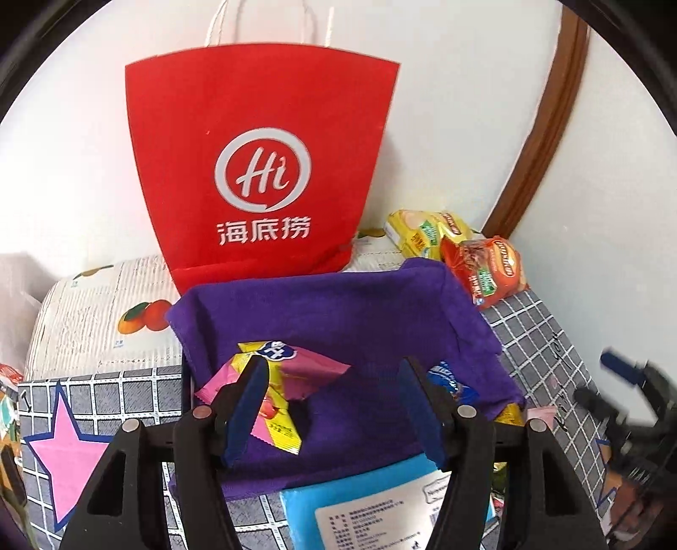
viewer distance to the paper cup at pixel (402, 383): not in the image
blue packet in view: yes
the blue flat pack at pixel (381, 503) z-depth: 13 cm
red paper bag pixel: (262, 169)
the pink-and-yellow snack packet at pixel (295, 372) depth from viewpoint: 19 cm
